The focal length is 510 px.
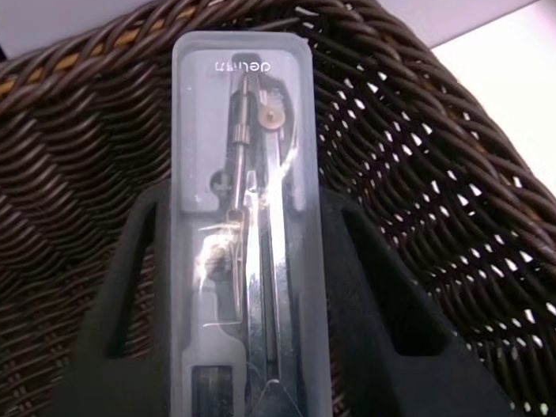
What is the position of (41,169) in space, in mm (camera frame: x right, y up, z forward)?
(-84, 14, 171)

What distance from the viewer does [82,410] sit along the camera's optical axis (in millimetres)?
98

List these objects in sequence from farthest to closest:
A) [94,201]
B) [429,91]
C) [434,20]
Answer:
[434,20]
[94,201]
[429,91]

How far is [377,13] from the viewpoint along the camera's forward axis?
17.1cm

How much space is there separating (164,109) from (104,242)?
0.07 meters

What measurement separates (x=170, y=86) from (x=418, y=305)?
110mm

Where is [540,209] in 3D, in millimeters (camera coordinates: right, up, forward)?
(71, 0, 151)

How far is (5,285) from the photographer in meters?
0.20

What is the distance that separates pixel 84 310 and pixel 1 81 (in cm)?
10.7

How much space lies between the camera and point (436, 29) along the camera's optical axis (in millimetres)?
290

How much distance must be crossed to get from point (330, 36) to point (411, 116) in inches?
1.54

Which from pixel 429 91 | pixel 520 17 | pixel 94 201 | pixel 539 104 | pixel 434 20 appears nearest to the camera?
pixel 429 91

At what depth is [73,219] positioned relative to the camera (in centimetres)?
20.1

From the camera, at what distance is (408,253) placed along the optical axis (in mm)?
193

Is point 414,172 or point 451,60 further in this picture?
point 451,60

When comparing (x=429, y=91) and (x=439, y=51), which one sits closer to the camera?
(x=429, y=91)

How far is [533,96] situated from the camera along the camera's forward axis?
11.91 inches

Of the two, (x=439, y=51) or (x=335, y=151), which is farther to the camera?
(x=439, y=51)

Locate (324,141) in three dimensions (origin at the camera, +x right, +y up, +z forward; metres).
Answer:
(0.017, 0.026, 0.206)

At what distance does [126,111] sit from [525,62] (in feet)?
0.79

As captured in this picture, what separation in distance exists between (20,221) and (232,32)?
4.14 inches

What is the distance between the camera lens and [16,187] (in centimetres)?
17.0

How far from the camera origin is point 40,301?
0.21 m
